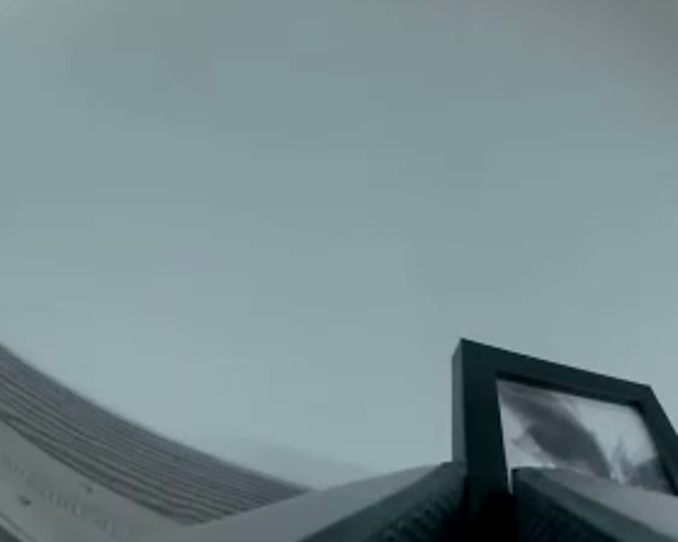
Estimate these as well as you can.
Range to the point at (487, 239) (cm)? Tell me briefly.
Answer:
Close to 33.3 centimeters.
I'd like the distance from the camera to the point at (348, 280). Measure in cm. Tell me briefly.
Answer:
The point at (348, 280) sits about 31.6 centimeters away.
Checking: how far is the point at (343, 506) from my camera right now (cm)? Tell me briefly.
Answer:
7.8 centimeters, roughly.
